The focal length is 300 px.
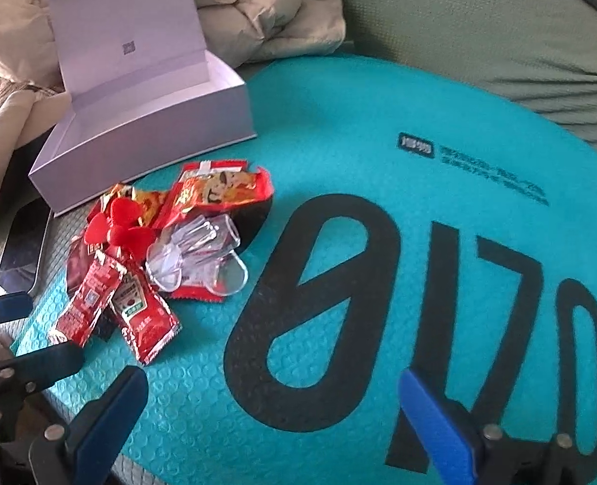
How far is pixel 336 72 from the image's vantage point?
0.40 m

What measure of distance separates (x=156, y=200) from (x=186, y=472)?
180mm

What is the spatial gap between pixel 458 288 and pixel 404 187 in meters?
0.10

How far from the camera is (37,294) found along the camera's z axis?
184 mm

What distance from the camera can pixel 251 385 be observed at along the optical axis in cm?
14.2

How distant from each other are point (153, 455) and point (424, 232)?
0.734 feet

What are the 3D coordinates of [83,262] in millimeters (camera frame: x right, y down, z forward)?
(-154, 10, 179)

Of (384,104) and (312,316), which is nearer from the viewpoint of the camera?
(312,316)

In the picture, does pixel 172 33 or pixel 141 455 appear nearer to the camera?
pixel 141 455

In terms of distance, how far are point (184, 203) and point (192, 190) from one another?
1.0 centimetres

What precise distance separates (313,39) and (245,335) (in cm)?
50.8

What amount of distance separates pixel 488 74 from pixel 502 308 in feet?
1.66

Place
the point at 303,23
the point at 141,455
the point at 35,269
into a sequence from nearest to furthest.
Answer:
the point at 141,455, the point at 35,269, the point at 303,23

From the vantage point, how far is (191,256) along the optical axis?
18.1cm

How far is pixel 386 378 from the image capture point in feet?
0.47

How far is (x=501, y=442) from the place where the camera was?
0.05 m

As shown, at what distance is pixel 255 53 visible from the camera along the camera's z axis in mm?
435

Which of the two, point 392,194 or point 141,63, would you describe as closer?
point 392,194

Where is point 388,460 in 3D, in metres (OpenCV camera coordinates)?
(0.048, 0.105, 0.116)

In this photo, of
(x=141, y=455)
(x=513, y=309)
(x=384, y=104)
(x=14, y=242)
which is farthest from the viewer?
(x=384, y=104)

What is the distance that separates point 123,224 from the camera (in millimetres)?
177

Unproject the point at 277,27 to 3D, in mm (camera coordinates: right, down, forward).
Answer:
(-26, -380, 431)

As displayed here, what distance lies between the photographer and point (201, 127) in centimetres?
26.9
